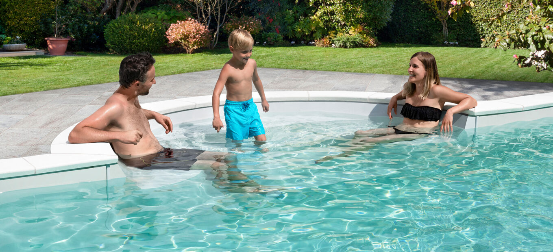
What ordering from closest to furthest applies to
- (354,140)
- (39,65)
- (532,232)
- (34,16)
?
(532,232), (354,140), (39,65), (34,16)

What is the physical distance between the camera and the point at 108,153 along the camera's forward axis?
12.9 feet

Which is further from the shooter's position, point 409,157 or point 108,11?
point 108,11

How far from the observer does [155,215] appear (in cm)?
388

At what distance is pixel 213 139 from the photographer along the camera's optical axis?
19.3 feet

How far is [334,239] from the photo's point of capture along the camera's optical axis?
3549 mm

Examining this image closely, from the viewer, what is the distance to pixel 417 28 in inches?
716

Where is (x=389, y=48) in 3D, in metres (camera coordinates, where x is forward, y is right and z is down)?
(15.79, 3.65, -2.48)

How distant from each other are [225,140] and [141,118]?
155cm

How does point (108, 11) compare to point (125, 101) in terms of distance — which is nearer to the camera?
point (125, 101)

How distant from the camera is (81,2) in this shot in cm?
1520

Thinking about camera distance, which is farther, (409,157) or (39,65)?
(39,65)

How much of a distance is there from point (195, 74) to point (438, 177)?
262 inches

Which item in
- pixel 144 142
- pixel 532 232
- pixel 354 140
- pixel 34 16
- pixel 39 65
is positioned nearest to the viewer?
pixel 532 232

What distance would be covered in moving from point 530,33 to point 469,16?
37.4 ft

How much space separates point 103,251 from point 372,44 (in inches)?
560

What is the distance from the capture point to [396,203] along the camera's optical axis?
13.4 feet

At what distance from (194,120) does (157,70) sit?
199 inches

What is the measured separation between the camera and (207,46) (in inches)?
610

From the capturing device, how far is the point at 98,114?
13.1ft

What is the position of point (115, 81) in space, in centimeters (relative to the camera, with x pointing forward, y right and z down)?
(944, -310, -86)

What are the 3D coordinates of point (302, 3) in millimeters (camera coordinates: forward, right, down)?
(18188, 957, -4561)

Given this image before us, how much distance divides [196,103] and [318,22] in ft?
36.9
